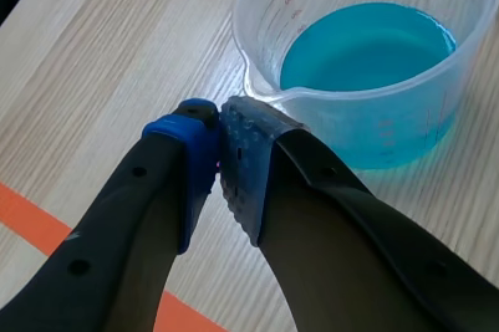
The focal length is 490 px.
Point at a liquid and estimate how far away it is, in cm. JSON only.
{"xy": [366, 45], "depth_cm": 24.1}
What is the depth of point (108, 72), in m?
0.336
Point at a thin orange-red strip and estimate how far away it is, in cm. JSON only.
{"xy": [181, 325], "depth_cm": 23.3}
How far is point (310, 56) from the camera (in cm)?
24.5
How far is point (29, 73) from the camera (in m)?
0.370
